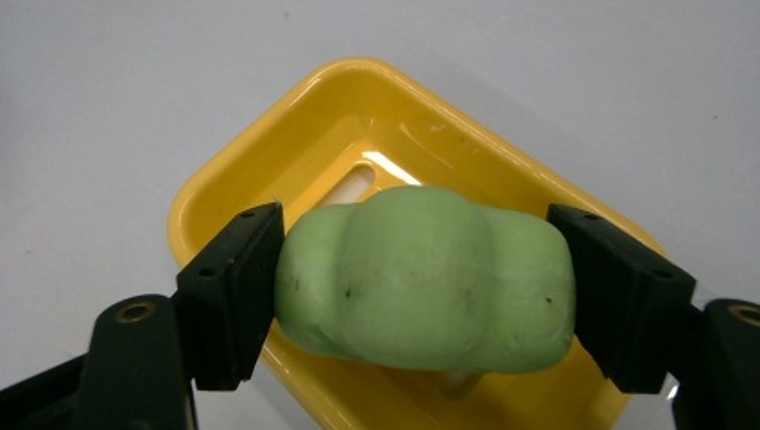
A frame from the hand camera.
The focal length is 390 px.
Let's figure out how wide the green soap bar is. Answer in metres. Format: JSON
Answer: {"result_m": 0.033}
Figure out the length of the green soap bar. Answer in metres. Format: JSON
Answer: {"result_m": 0.061}
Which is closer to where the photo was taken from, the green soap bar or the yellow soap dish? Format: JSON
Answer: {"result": "green soap bar"}
